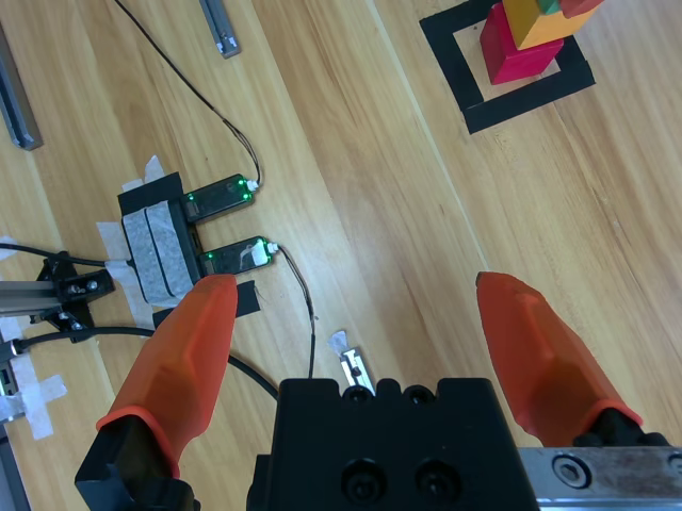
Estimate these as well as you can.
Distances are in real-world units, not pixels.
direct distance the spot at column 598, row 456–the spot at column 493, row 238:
26.1 centimetres.
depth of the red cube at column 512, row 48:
28.2 centimetres.
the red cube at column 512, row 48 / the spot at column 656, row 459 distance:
28.4 centimetres.
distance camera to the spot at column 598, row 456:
7.4 centimetres.
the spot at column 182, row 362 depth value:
9.9 centimetres.
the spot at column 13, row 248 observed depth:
34.9 centimetres.
